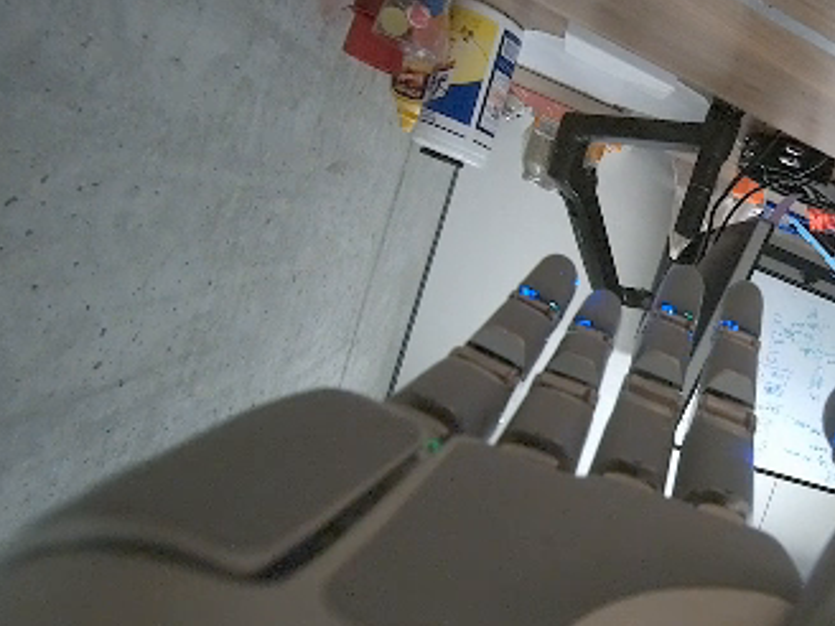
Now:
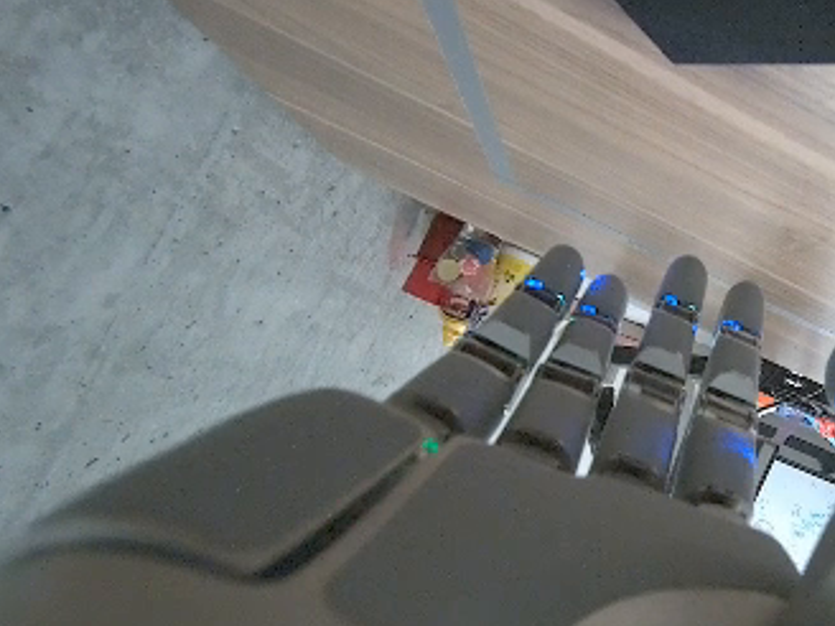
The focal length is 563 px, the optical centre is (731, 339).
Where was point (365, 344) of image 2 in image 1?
[311, 118]
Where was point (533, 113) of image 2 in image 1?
out of view
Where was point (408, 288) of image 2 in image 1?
[350, 49]
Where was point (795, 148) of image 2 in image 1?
out of view
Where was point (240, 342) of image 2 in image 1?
[158, 81]
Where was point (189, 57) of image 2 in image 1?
out of view
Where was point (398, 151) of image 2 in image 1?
out of view
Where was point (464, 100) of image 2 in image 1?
out of view
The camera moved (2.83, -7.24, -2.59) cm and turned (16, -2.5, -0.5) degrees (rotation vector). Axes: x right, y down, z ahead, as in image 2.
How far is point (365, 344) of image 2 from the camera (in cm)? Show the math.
In image 1: (311, 118)
Lens distortion: small, but non-square pixels can throw off triangulation
Depth ≈ 95.8 cm
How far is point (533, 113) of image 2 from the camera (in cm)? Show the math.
In image 1: out of view, so can't triangulate
Depth ≈ 31.8 cm
